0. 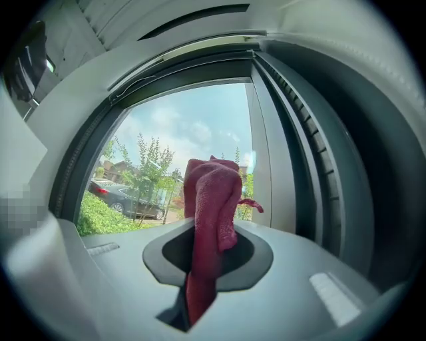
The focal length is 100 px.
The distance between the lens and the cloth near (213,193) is 8.3 cm.
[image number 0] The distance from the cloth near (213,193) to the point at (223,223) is 2.6 cm.
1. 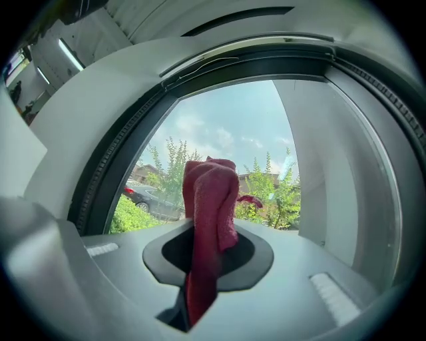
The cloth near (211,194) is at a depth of 8.4 cm.
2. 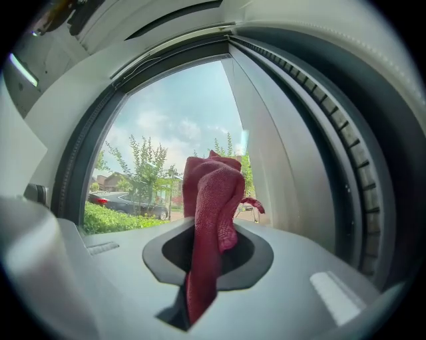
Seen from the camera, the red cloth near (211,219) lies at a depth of 7.5 cm.
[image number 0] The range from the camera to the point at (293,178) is 6.8 cm.
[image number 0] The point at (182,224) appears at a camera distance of 7.9 cm.
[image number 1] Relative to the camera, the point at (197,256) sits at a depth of 7.3 cm.
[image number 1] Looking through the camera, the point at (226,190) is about 8.5 cm away.
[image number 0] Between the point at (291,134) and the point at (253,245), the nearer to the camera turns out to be the point at (253,245).
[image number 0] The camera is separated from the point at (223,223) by 7.6 cm.
